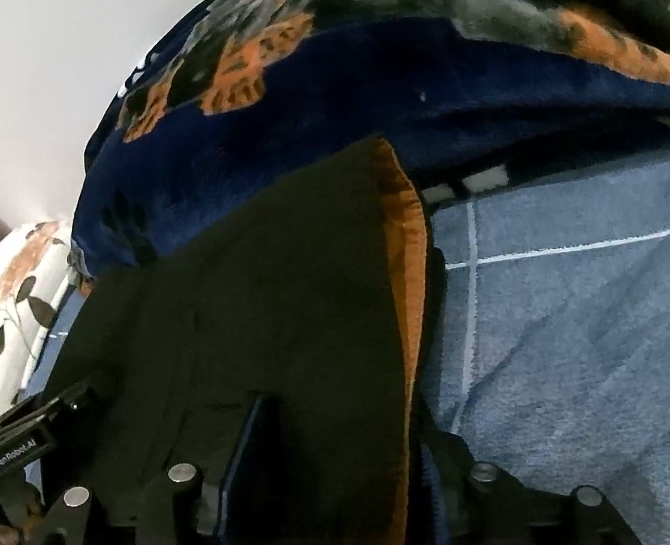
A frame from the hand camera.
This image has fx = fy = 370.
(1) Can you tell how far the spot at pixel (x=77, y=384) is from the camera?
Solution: 18.3 cm
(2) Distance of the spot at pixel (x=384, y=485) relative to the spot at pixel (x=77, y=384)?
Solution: 20.2 cm
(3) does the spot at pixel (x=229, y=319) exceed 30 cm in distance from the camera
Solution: no
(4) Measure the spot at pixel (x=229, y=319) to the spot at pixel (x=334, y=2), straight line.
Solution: 15.8 cm
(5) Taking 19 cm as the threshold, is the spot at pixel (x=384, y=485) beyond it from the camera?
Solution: no
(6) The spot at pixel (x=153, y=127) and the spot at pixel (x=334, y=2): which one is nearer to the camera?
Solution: the spot at pixel (x=334, y=2)
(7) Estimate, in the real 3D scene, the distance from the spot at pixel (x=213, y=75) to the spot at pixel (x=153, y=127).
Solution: 6.3 cm
